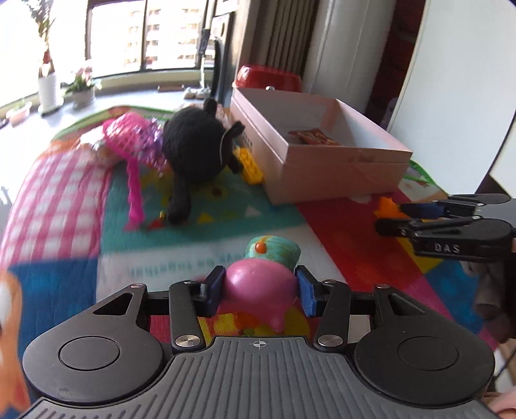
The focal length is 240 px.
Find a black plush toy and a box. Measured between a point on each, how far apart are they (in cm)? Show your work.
Black plush toy: pixel (193, 154), depth ≈ 22.2 cm
Box: pixel (322, 174), depth ≈ 23.8 cm
Gap in the image plane ≈ 12.9 cm
Depth gap = 23.8 − 22.2 = 1.6 cm
Straight-line distance = √(gap in the image plane² + depth gap²) = √(12.9² + 1.6²) = 13.0 cm
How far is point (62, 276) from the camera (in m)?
0.139
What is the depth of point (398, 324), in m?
0.061
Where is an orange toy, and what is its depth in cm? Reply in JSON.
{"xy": [385, 206], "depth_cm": 22.9}
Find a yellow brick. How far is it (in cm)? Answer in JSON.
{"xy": [250, 164], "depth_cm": 27.7}
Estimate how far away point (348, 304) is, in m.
0.079
